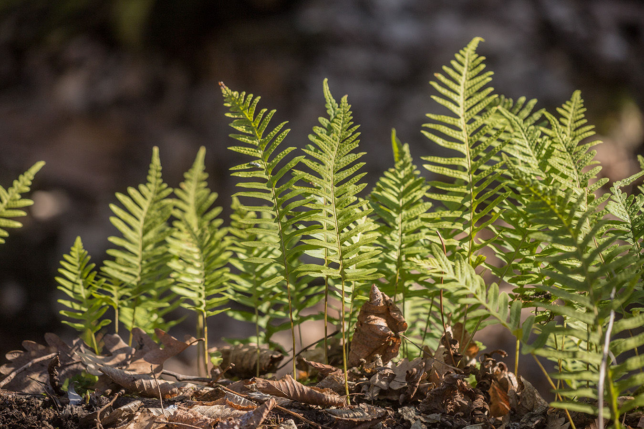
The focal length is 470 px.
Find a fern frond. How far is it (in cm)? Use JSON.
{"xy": [269, 186], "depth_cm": 30.5}
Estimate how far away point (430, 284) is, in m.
0.355
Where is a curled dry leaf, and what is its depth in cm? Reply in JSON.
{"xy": [135, 353], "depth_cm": 35.4}
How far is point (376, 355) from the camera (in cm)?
33.8
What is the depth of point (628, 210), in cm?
30.8
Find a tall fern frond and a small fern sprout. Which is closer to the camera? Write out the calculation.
Tall fern frond: pixel (338, 202), depth ~ 30.2 cm
Small fern sprout: pixel (82, 294), depth ~ 38.1 cm
Comparison: 30.2 < 38.1
Closer to the camera: tall fern frond
